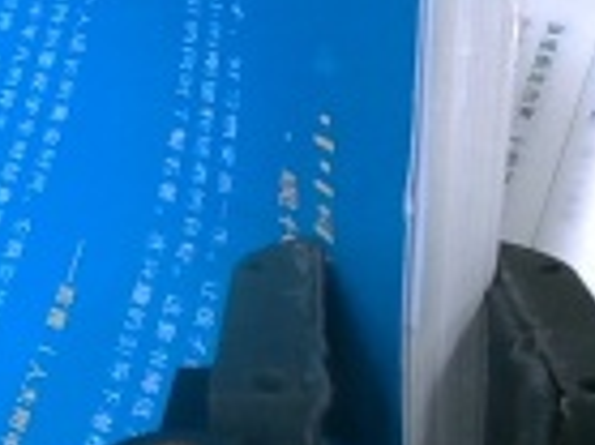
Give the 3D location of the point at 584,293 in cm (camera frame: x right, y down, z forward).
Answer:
(2.9, 0.7, 9.2)

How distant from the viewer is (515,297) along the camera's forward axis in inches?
3.64

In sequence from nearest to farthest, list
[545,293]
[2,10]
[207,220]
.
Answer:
[545,293]
[207,220]
[2,10]

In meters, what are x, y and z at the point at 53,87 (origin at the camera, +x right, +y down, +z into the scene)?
(-0.047, -0.026, 0.181)

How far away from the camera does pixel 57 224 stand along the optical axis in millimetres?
174

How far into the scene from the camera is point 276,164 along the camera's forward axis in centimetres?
13.8

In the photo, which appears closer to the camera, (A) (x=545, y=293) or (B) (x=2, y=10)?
(A) (x=545, y=293)

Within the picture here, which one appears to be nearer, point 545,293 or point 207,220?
point 545,293

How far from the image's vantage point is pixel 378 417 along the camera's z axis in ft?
0.315

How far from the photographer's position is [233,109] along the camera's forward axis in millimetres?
153

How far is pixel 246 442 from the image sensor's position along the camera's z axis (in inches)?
2.95

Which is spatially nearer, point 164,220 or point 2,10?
point 164,220

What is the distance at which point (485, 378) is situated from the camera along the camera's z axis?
0.094 meters

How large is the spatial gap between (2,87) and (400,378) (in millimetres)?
123

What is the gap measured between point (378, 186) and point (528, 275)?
0.060ft

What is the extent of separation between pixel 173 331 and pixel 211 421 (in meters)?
0.082

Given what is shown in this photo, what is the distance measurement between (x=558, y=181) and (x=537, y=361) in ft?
0.275

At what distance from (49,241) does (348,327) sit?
9.0 centimetres

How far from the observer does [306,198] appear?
0.414 feet

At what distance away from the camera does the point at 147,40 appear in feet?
0.564

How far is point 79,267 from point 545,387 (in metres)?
0.111

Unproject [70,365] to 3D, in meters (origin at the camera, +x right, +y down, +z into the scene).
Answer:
(-0.041, 0.026, 0.167)

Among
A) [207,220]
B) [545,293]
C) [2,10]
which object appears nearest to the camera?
[545,293]
